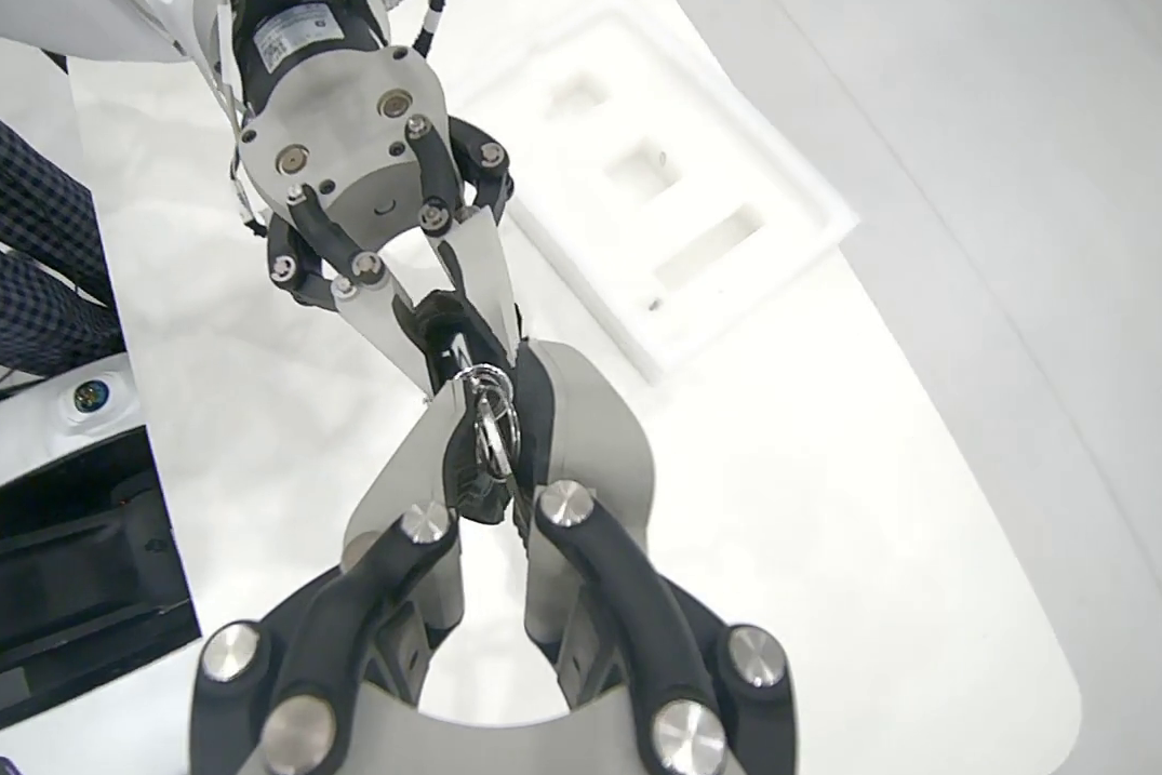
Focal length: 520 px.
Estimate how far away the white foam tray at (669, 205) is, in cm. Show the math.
True size ≈ 21.6 cm
Opposite edges: (542, 252), (737, 91)
Size in the image = sqrt((737 - 542)^2 + (252 - 91)^2) = 253 px
Distance = focal length * true size / size in the image = 520 * 21.6 / 253 = 44.4 cm
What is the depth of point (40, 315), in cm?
73.1
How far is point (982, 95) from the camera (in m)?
1.19
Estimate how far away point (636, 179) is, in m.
0.43
